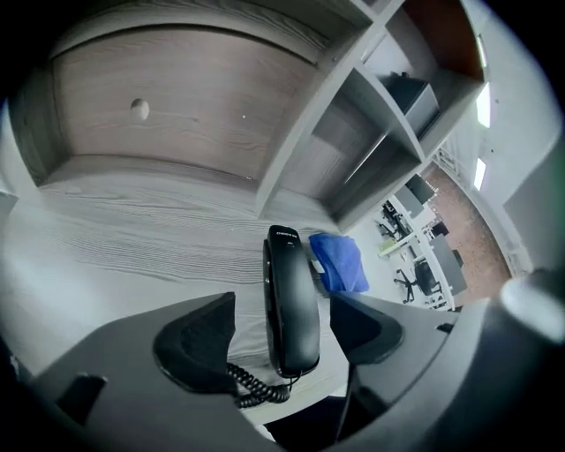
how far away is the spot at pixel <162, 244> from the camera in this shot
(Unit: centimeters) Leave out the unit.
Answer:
15.1
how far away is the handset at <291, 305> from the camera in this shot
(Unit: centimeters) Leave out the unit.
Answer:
12.9
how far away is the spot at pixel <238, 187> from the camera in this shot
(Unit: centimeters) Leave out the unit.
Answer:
28.8
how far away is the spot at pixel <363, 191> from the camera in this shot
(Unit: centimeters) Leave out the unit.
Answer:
32.4
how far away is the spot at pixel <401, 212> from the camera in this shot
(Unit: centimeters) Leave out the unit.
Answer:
168.6
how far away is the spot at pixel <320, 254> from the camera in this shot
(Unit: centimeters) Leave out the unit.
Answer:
24.3
